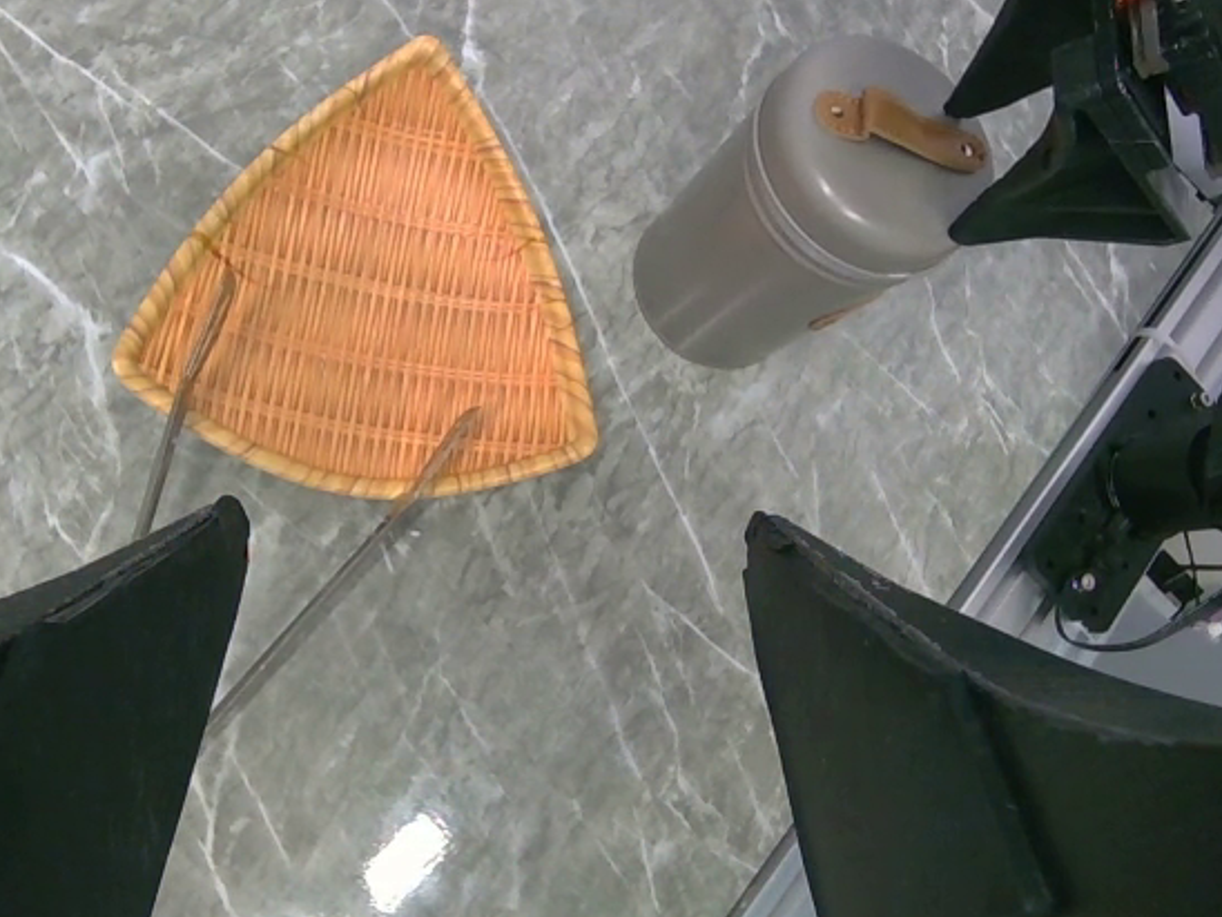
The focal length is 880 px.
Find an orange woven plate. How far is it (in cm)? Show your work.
Pixel: (400, 302)
Endpoints: (193, 426), (538, 226)
Apparent size = sqrt((538 - 193)**2 + (426 - 226)**2) = 399 px
Real size ~ 20.0 cm
Depth = focal length * real size / apparent size = 880 * 20.0 / 399 = 44.1 cm
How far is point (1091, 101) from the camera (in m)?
0.244
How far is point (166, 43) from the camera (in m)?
0.470
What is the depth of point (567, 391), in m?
0.449
